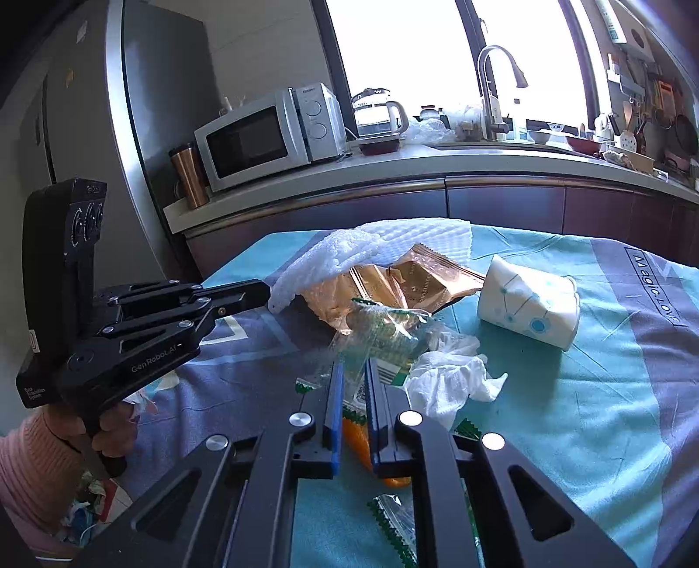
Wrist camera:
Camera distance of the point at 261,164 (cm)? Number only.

70.0

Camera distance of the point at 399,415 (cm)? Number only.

7.8

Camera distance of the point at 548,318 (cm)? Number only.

14.1

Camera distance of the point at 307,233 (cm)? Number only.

44.6

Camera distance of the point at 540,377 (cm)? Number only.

14.7

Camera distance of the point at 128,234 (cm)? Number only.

55.6

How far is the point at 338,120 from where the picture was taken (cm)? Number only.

72.4

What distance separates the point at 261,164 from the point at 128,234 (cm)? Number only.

45.4

